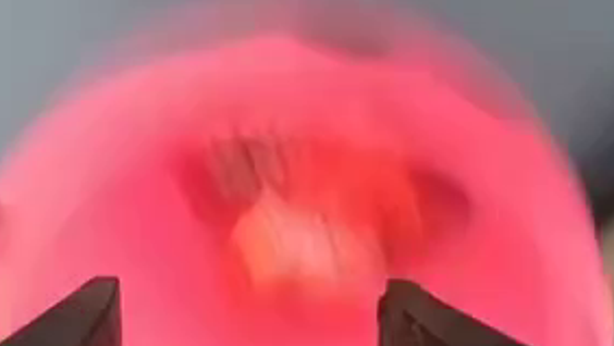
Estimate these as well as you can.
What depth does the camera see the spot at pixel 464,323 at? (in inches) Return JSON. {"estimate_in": 3.7}
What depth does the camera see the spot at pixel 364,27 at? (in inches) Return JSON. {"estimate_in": 9.7}
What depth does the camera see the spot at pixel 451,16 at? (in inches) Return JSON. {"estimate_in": 9.6}
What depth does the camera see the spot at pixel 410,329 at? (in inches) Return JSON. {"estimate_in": 3.7}
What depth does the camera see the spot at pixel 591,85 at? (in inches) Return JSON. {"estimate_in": 9.9}
